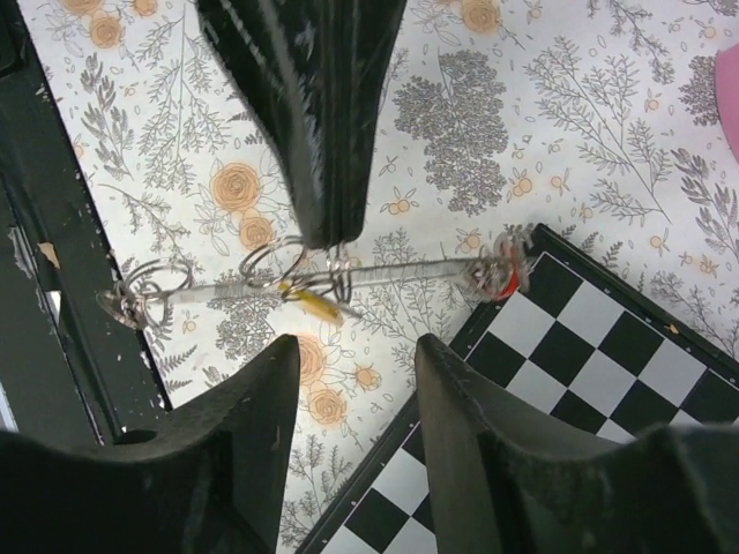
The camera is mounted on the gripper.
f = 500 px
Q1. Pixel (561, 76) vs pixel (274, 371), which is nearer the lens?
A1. Going with pixel (274, 371).

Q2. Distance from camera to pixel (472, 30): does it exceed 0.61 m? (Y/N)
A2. N

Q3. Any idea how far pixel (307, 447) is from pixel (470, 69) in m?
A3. About 0.324 m.

